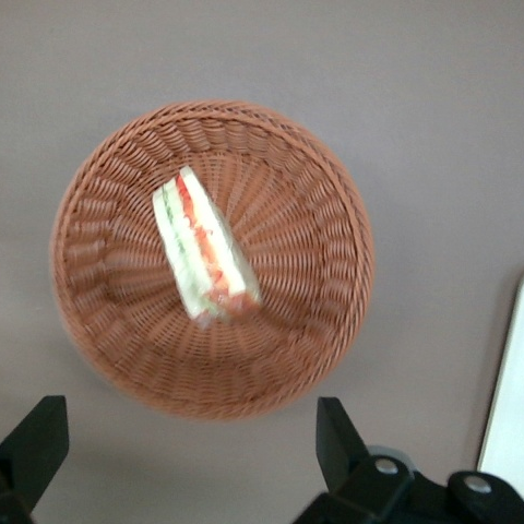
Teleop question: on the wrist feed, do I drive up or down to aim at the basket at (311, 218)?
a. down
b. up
b
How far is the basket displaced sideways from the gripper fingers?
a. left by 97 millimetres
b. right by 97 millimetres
b
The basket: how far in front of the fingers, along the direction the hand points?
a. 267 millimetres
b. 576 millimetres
a
